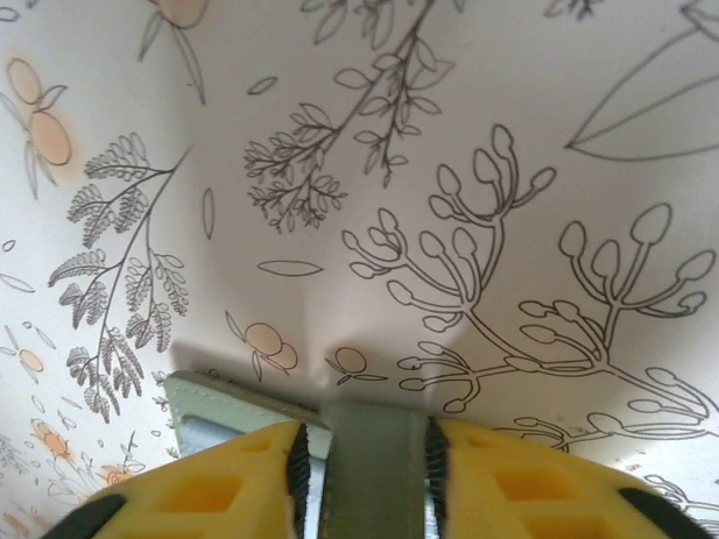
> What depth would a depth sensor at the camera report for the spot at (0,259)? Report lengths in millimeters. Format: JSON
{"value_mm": 123}
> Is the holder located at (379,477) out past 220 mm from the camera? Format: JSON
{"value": false}
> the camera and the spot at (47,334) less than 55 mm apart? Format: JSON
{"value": false}
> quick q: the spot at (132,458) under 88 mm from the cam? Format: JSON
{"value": false}
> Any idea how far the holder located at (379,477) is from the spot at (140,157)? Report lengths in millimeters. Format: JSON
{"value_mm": 77}
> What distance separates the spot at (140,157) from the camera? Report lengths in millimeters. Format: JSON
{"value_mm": 86}
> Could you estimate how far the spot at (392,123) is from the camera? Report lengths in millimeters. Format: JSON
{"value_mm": 66}
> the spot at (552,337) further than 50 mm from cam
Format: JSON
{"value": true}
